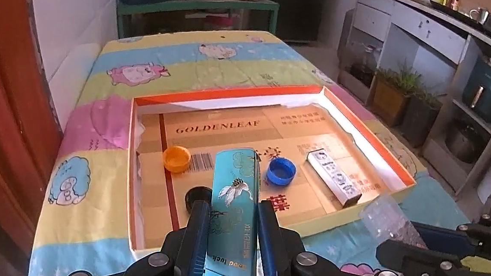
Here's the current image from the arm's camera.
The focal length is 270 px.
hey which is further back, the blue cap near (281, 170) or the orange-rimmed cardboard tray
the orange-rimmed cardboard tray
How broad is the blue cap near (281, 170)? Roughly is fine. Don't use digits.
thirty-one millimetres
